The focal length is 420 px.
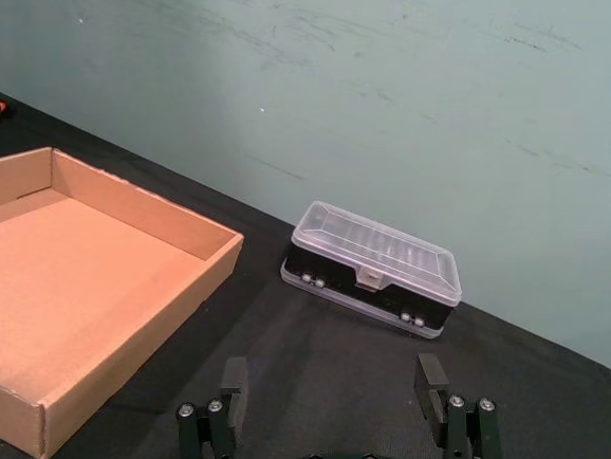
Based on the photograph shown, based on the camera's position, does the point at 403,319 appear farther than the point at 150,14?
No

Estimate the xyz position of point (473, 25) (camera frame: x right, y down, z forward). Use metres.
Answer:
(0.233, -0.283, 0.577)

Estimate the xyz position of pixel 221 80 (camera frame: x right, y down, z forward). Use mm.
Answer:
(-148, -262, 730)

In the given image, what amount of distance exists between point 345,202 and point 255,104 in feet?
0.76

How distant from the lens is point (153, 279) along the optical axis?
1.063 ft

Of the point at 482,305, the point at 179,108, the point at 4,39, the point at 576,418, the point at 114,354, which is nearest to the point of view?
the point at 114,354

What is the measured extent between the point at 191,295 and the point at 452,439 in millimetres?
207

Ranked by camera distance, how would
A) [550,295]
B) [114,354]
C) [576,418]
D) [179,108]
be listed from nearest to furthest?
[114,354] → [576,418] → [550,295] → [179,108]

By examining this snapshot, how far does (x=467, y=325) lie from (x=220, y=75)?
1.881 ft

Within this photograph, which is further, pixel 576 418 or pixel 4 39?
pixel 4 39

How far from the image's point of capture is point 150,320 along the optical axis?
9.32 inches

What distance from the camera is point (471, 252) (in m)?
0.69

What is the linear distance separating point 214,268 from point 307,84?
1.527 feet

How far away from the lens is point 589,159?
0.59 meters

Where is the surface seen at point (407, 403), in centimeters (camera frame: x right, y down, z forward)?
(7.4, 12.6, 30.1)

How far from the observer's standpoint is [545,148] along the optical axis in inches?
23.65

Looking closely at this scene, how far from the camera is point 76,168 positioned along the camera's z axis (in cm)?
37.0

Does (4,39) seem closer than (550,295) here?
No

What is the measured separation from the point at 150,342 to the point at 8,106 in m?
0.41

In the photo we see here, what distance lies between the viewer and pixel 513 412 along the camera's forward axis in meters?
0.33

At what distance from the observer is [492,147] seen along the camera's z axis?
624 mm

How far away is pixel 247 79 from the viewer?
71.3 cm

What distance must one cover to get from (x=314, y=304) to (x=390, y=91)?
0.41 m
